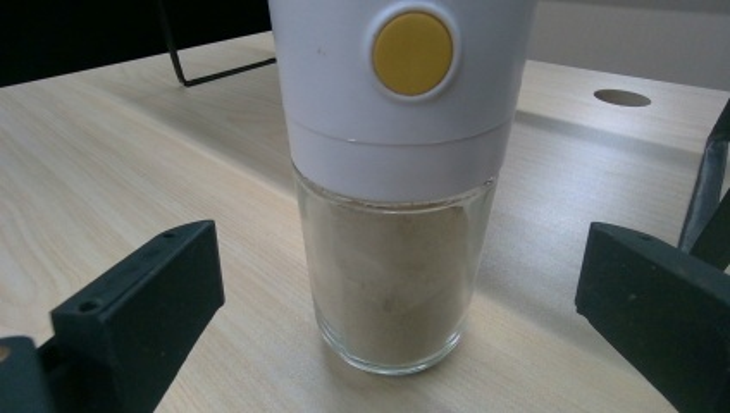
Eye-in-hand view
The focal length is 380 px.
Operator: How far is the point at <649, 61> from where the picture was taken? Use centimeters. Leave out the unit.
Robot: 125.4
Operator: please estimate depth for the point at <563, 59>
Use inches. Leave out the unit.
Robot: 55.8
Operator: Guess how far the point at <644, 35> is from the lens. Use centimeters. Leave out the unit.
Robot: 123.5
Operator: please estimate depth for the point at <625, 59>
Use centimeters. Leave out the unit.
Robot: 129.2
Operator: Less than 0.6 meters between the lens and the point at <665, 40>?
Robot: no
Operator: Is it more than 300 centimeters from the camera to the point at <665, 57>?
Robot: no
